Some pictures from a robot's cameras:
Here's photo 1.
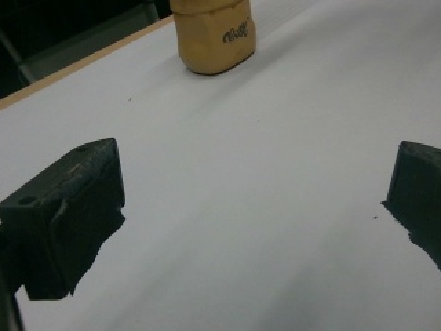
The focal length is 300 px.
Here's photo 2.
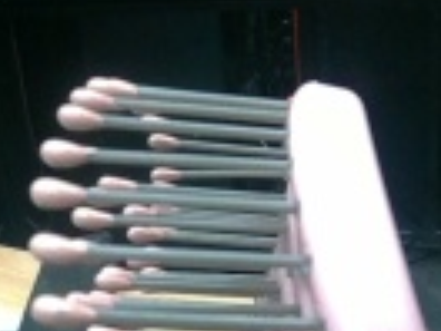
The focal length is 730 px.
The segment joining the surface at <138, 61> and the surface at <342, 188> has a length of 140.7 cm.
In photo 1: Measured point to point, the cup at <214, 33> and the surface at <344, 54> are 12.7 cm apart.
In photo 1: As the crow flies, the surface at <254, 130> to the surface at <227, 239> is 9.6 cm.
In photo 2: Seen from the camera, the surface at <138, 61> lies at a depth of 146.8 cm.
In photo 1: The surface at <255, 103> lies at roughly 25.4 cm from the camera.
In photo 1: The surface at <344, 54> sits 28.4 cm from the camera.
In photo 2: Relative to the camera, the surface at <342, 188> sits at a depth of 8.8 cm.
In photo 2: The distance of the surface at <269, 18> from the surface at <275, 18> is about 2.6 cm.
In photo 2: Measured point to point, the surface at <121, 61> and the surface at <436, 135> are 68.9 cm apart.
